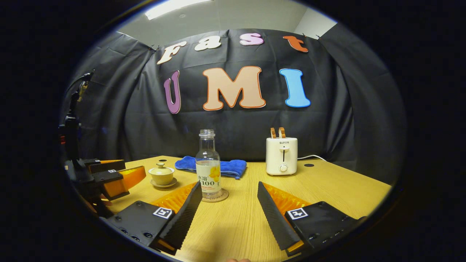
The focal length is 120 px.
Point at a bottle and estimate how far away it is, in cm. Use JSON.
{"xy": [208, 165], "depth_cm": 26.5}
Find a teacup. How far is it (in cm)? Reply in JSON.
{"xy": [161, 175], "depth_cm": 29.5}
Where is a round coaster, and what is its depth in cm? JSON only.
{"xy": [215, 196], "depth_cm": 27.5}
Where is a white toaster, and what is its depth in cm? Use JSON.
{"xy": [281, 155], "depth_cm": 40.9}
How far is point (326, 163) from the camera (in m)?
0.482
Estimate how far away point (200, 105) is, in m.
0.693
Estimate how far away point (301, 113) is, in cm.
58.4
